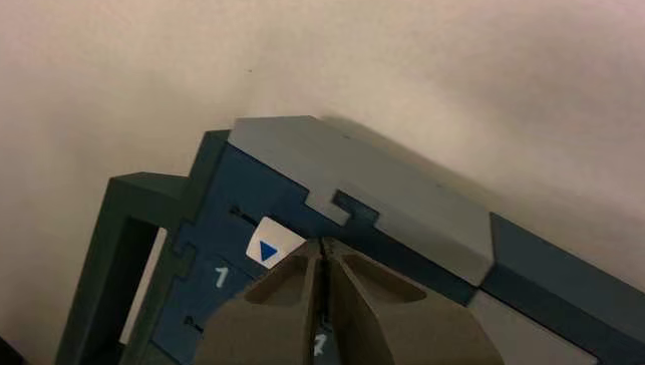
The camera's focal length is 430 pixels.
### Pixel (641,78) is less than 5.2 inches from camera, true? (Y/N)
N

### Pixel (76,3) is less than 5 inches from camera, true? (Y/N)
N

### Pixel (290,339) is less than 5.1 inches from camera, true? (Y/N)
Y

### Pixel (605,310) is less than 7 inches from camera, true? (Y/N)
Y

